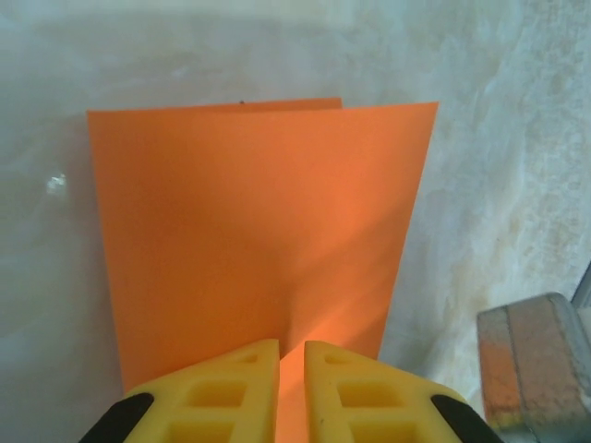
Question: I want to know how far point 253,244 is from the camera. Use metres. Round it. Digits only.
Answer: 0.09

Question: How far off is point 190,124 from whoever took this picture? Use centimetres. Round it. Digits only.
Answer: 8

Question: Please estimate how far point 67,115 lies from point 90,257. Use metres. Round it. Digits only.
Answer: 0.03

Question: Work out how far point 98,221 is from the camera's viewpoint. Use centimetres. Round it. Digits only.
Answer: 8

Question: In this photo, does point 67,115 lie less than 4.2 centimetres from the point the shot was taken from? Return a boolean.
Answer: false

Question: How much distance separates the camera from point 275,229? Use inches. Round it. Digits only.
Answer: 4

